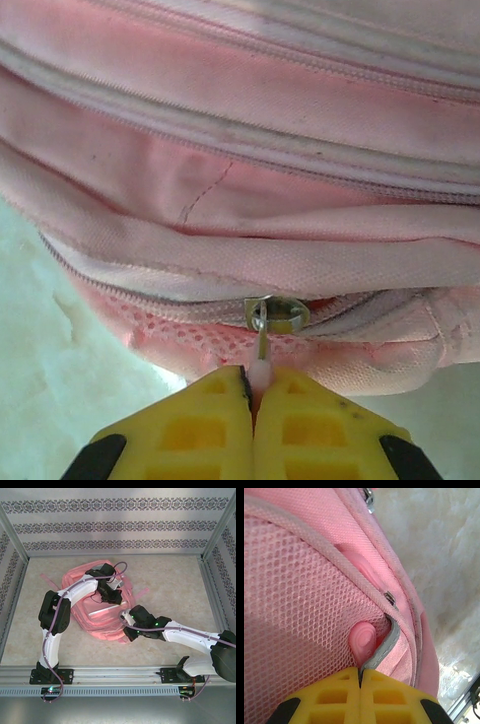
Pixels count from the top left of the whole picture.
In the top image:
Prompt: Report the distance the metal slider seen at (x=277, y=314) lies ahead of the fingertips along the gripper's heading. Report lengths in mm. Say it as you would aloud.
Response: thirteen millimetres

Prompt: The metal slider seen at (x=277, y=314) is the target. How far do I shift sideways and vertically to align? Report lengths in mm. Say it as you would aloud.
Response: right by six millimetres; up by thirteen millimetres

